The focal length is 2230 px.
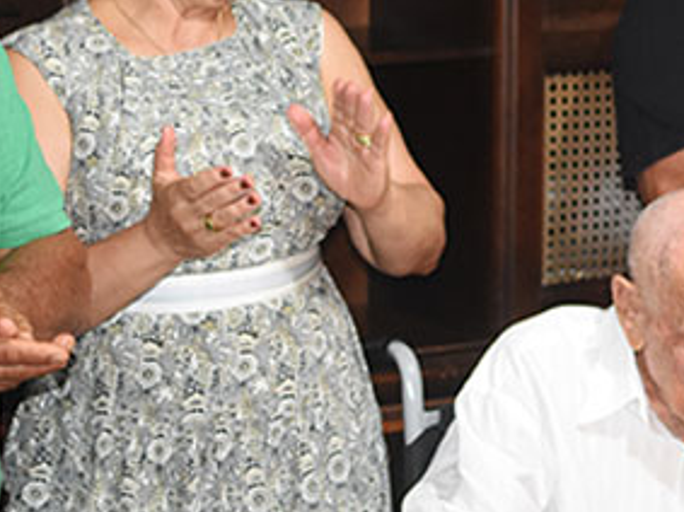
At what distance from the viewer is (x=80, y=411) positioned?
8.73ft

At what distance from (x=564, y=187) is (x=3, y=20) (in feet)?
3.15

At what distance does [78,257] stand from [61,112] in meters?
0.29

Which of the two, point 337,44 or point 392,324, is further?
point 392,324

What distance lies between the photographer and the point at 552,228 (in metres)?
3.54

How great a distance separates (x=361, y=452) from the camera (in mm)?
2737

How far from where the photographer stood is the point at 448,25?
356 cm

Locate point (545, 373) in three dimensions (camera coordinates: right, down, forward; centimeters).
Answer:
(22, 13, 244)

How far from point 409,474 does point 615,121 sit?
1066 millimetres

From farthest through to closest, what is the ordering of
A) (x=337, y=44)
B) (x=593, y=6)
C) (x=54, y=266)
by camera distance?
(x=593, y=6) > (x=337, y=44) > (x=54, y=266)

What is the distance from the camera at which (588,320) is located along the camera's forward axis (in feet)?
8.18

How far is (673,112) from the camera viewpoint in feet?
10.2

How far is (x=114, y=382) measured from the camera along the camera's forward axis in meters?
2.65

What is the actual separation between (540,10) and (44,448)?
1.16 m

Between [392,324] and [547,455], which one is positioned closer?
[547,455]

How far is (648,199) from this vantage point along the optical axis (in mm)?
3147

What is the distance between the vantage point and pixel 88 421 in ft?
8.72

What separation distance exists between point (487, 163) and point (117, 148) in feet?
3.17

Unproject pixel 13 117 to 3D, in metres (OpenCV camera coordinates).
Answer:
(-0.34, -0.15, 2.39)

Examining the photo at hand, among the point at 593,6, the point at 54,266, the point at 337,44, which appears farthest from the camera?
the point at 593,6

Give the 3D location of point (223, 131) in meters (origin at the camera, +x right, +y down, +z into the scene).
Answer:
(-0.14, -0.15, 2.68)

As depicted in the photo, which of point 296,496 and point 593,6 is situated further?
point 593,6

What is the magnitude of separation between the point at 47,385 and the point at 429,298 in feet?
3.52
